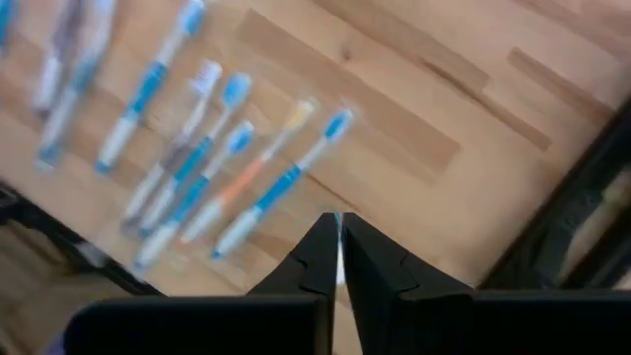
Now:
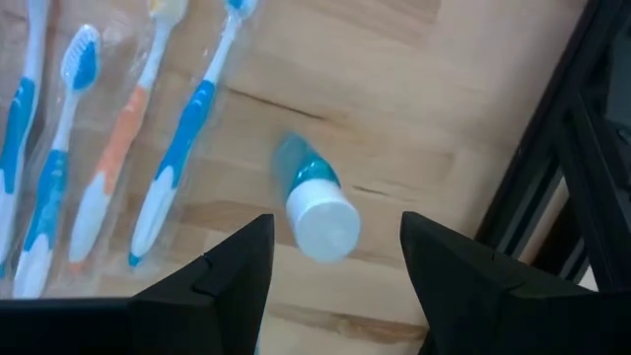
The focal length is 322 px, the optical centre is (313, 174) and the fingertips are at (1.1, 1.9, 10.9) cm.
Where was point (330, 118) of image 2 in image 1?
[356, 206]
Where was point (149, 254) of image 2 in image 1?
[224, 254]
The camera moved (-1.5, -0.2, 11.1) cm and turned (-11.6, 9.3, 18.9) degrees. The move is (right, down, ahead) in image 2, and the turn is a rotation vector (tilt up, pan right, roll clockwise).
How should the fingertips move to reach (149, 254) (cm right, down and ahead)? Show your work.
In image 1: (224, 254)
Lens distortion: small
Corrected for the turn = (224, 254) rotated by (11.6, -9.3, -18.9) degrees = (191, 224)
Parallax in x = 191 − 149 = 42 px
Pixels from centre = 191 − 313 = -122 px
Depth = (focal length × move right − pixels from centre × move ahead) ÷ parallax = (322 × (-1.5) − (-122) × 11.1) ÷ 42 = (-483 − (-1354.2)) ÷ 42 = 871.2 ÷ 42 = 20.7 cm
Right of the camera = (x − centre x) × depth ÷ focal length = (149 − 313) × 20.7 ÷ 322 = -10.5 cm
Down from the camera = (y − centre y) × depth ÷ focal length = (254 − 174) × 20.7 ÷ 322 = 5.1 cm
From the fingertips = (right, down, depth) − fingertips = (-10.5, 5.1, 20.7) − (1.1, 1.9, 10.9) = (-11.6, 3.2, 9.8) cm
Would closing now pinch that exact spot? no
